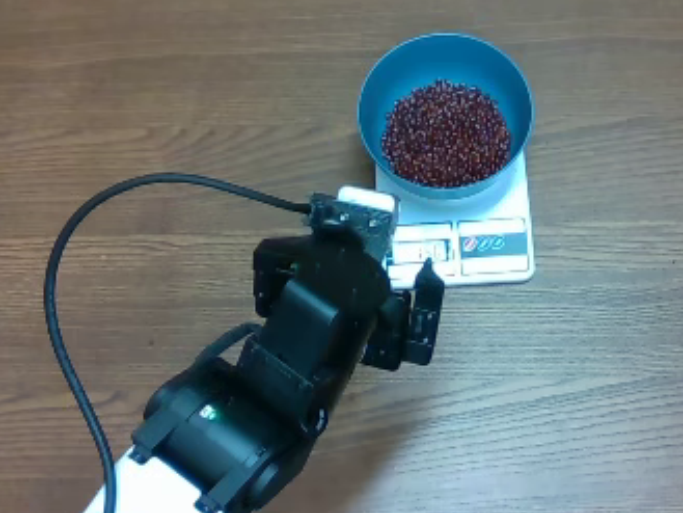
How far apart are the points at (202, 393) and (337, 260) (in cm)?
10.8
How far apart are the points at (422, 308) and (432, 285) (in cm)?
1.9
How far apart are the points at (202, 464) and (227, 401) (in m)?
0.04
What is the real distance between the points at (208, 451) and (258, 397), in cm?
6.0
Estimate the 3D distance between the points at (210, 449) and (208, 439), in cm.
0.6
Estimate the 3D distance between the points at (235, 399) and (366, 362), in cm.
16.4
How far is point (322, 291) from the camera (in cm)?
52.9
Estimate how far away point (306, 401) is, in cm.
54.7
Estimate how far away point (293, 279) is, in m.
0.53
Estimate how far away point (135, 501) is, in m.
0.49
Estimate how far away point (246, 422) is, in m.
0.53
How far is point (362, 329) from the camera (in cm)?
55.4
